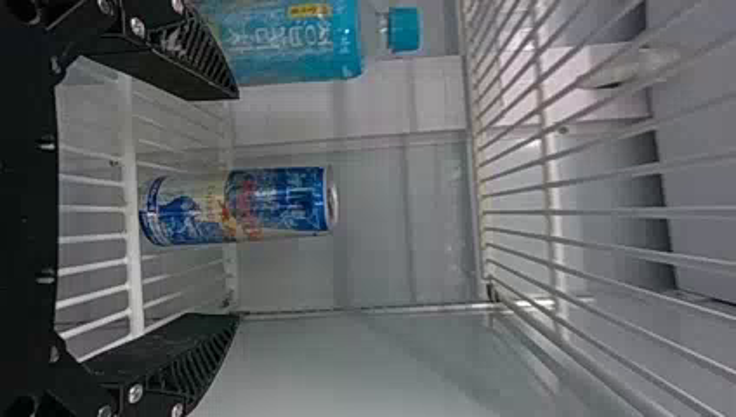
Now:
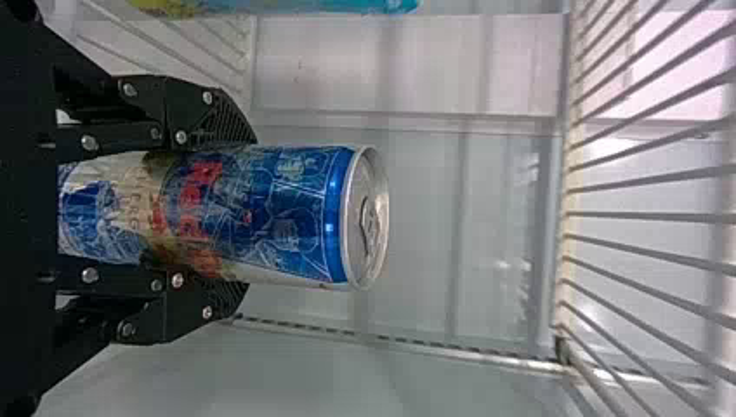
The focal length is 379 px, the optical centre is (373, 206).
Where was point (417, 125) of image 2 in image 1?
[367, 145]
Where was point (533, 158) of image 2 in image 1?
[455, 160]
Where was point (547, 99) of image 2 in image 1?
[458, 117]
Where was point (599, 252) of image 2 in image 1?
[510, 222]
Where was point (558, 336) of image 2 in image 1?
[488, 284]
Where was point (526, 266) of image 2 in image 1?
[461, 240]
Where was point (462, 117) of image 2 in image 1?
[400, 135]
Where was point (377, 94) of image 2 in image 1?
[334, 125]
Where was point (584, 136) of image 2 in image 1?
[485, 140]
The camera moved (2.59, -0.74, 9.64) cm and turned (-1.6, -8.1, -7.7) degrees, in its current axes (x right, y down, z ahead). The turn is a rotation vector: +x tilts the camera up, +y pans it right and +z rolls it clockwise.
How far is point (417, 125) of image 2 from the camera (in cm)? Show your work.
Match in image 1: (367, 145)
Lens distortion: small
With the camera's turn undone = (367, 145) rotated by (1.6, 8.1, 7.7) degrees = (430, 137)
Shift in x = 430 - 417 = 13 px
Pixels from centre = 430 - 373 = 57 px
Depth = (focal length · move right - pixels from centre · move ahead) / shift = (379 · 2.59 - 57 · 9.64) / 13 = (981.61 - 549.48) / 13 = 432.13 / 13 = 33.2 cm
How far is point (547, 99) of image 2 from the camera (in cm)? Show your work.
Match in image 1: (458, 117)
Lens distortion: small
With the camera's turn undone = (458, 117) rotated by (1.6, 8.1, 7.7) degrees = (530, 118)
Shift in y = 118 - 99 = 19 px
Pixels from centre = 118 - 206 = -88 px
Depth = (focal length · move down - pixels from centre · move ahead) / shift = (379 · (-0.74) - (-88) · 9.64) / 19 = (-280.46 - (-848.32)) / 19 = 567.86 / 19 = 29.9 cm
